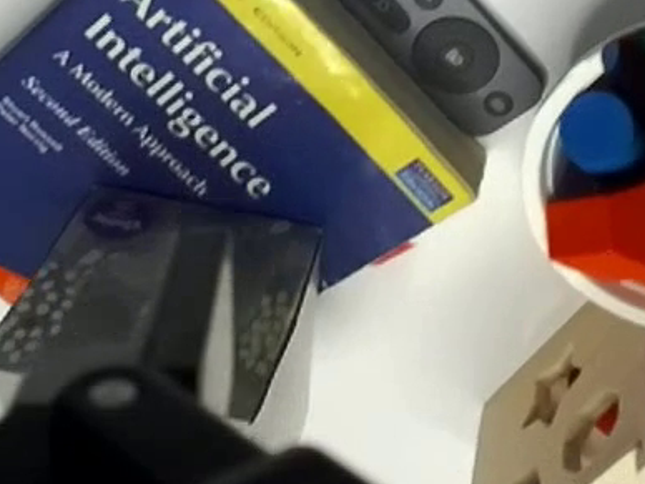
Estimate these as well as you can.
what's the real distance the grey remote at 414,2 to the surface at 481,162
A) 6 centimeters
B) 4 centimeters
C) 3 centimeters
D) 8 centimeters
D)
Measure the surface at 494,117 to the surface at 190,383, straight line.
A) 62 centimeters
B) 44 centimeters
B)
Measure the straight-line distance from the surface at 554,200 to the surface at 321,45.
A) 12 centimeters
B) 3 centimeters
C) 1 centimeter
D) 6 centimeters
A)
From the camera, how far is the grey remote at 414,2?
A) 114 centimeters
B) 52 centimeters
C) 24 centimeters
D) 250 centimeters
B)
